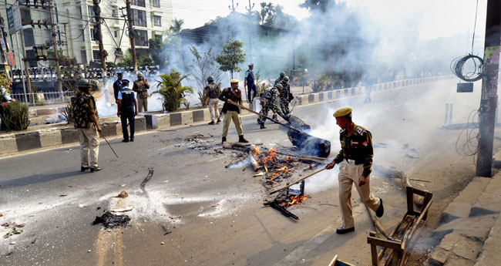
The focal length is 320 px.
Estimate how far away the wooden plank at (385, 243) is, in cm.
264.6
